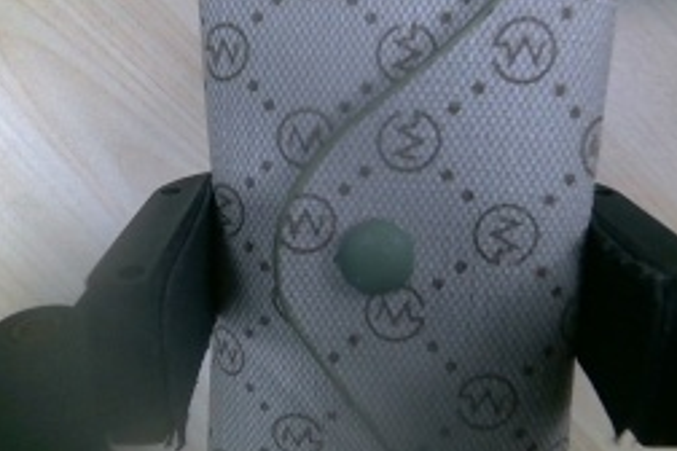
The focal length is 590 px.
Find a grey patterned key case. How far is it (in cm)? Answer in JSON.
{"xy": [404, 84], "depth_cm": 7.0}
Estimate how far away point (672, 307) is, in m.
0.066
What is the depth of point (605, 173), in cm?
14.7
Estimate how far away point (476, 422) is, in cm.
7.9
